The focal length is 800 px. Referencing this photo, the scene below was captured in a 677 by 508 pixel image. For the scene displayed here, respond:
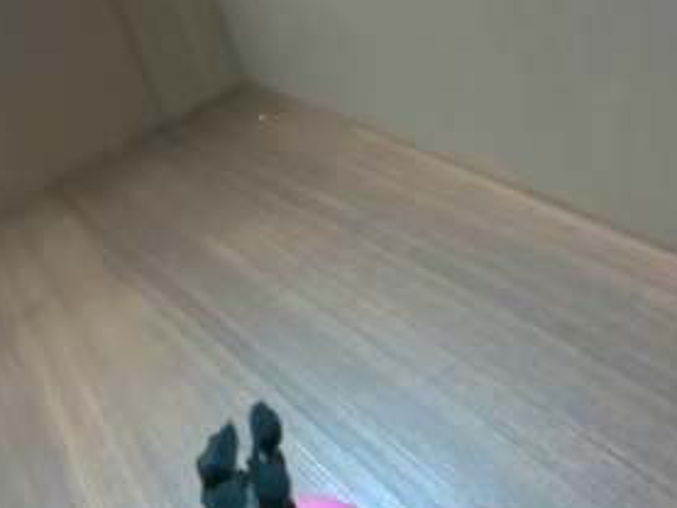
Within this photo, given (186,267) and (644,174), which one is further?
(186,267)

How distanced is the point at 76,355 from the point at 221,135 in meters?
0.35

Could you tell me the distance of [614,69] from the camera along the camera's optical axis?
1.530 feet

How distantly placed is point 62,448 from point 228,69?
1.897ft

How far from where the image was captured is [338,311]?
21.69 inches

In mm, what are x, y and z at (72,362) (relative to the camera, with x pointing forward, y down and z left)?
(593, 84, 207)

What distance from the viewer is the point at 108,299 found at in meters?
0.66

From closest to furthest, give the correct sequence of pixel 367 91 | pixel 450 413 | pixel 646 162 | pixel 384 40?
pixel 450 413
pixel 646 162
pixel 384 40
pixel 367 91

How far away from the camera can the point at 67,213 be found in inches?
32.50

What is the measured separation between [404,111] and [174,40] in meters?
0.36

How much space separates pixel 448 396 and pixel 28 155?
623 millimetres

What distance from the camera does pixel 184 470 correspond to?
46.7 cm

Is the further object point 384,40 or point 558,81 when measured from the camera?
point 384,40

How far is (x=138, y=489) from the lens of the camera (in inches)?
18.20

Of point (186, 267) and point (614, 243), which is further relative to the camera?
point (186, 267)

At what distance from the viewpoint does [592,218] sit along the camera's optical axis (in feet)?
1.82

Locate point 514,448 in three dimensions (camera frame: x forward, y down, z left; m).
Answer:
(0.416, 0.100, -0.089)

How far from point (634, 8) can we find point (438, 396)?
0.23m

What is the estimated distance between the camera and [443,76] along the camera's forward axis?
61.2 centimetres

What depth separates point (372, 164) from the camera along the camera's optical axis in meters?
0.71

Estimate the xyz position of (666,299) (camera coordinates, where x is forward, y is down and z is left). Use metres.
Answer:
(0.472, 0.026, -0.184)

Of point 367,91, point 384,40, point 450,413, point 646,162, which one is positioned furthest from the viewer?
point 367,91

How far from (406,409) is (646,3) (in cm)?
24.8
